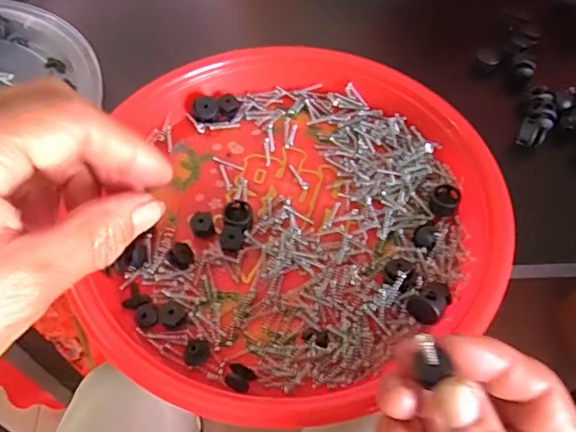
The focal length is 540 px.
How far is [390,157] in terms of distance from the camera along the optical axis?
0.337 metres

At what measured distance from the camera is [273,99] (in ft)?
1.218

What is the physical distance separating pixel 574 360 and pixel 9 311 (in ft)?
3.154

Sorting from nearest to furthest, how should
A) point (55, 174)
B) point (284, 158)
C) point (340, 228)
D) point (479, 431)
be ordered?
point (479, 431)
point (55, 174)
point (340, 228)
point (284, 158)

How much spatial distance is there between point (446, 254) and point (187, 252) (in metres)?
0.142

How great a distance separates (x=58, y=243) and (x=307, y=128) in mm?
216

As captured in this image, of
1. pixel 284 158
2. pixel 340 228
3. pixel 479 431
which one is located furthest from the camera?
pixel 284 158

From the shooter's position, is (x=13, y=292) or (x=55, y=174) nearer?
(x=13, y=292)

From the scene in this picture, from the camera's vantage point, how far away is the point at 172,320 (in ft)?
0.897

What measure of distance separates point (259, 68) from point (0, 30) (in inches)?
8.01

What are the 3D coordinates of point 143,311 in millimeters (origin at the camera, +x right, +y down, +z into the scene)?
(-74, 49, 276)

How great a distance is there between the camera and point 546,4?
0.445 meters

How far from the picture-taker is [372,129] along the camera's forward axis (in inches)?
13.74

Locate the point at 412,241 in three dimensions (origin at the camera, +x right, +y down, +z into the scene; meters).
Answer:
(0.070, 0.014, 0.302)

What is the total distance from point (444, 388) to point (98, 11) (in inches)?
19.36

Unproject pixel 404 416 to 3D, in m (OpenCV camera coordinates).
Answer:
(0.041, 0.070, 0.190)

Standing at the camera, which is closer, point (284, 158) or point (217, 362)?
point (217, 362)

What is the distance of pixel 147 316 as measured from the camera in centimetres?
27.5

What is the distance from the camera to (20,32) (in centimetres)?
41.0

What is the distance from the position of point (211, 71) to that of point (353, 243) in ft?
0.507

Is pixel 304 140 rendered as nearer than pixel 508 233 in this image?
No

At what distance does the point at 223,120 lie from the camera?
363mm

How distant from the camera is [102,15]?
0.532 m
